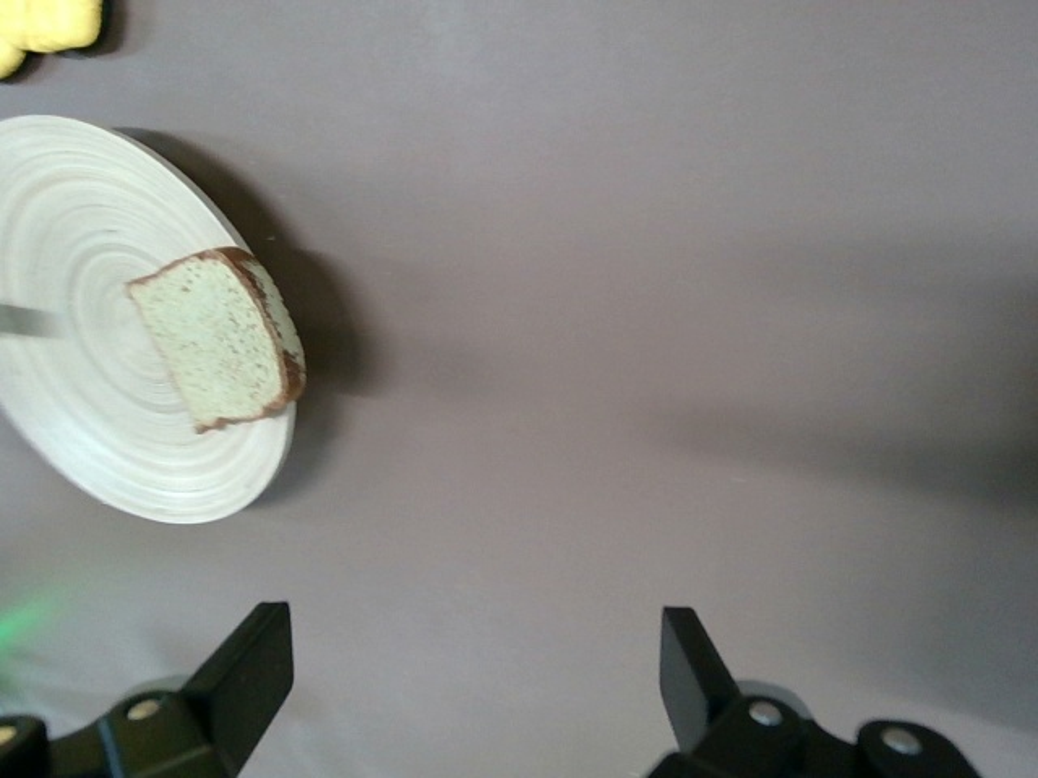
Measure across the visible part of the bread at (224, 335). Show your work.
Actual size ~ 10.6 cm
Edge pixels: (186, 258), (265, 416)
Size in pixels = sqrt((265 - 186)**2 + (416 - 258)**2) = 177 px
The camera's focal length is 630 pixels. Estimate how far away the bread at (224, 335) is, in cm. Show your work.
Depth = focal length * actual size / size in pixels = 630 * 10.6 / 177 = 37.7 cm
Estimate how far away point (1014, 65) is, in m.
0.27
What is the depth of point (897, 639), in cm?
38.5
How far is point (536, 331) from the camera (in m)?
0.38
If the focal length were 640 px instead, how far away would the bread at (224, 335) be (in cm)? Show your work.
Depth = focal length * actual size / size in pixels = 640 * 10.6 / 177 = 38.3 cm
